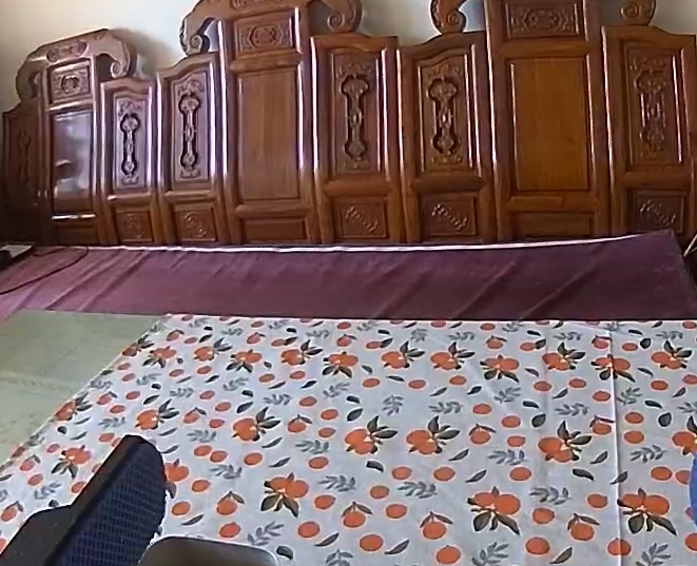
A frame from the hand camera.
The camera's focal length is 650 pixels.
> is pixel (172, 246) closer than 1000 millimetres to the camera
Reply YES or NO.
NO.
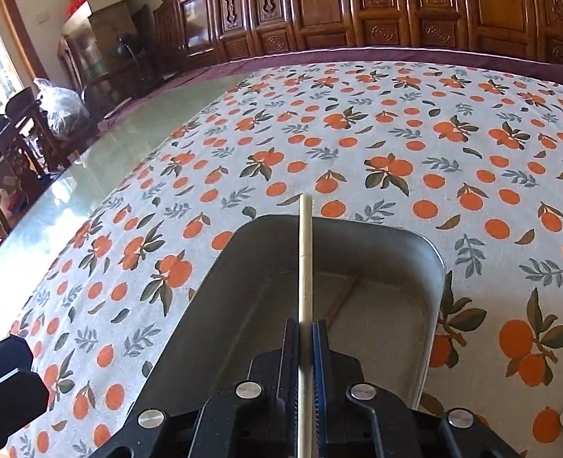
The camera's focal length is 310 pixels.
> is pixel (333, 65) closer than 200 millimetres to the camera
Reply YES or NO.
NO.
